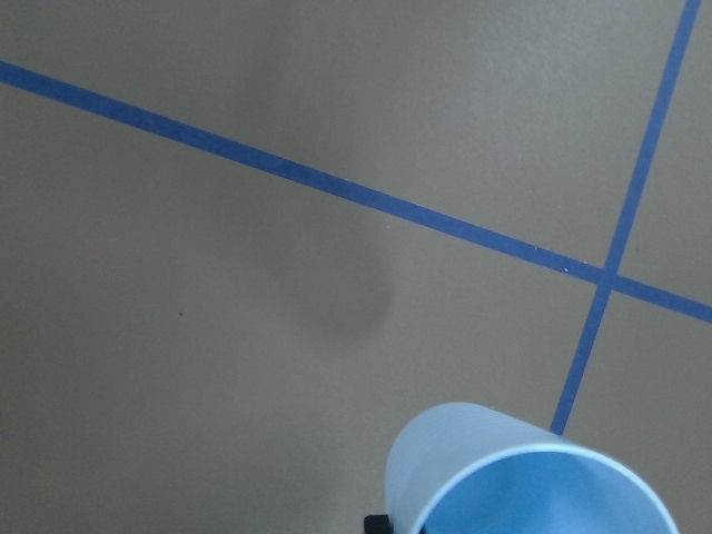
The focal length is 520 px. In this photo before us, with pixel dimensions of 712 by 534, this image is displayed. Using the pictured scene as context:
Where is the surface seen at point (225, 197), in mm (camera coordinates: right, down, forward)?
(-69, -38, 274)

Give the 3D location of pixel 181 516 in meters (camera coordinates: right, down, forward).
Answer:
(-0.096, 0.137, 0.285)

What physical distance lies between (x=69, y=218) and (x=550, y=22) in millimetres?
284

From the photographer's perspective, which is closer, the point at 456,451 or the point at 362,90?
the point at 456,451

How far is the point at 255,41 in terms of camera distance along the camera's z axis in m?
0.270

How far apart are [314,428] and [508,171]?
18.5 centimetres

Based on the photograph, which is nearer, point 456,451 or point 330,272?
point 456,451

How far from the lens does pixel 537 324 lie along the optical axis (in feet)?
1.016

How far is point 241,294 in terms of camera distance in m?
0.280

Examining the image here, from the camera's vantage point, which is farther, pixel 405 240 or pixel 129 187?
pixel 405 240

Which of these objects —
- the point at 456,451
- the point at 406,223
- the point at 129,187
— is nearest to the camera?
the point at 456,451

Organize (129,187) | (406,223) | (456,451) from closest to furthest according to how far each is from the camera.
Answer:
(456,451)
(129,187)
(406,223)

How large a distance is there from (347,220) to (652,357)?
0.695 ft

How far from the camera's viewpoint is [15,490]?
0.885 ft

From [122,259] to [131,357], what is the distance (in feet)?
0.171

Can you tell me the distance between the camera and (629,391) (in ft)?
1.063

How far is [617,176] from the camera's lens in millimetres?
310

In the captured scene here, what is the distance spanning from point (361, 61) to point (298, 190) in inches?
3.05

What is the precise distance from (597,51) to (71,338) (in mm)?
334

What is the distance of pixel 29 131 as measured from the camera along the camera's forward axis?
0.256 metres

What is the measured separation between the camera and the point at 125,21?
259 mm

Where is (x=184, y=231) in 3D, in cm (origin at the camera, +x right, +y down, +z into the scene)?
(-9.1, -2.0, 27.3)

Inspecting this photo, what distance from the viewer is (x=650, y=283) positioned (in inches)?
12.60
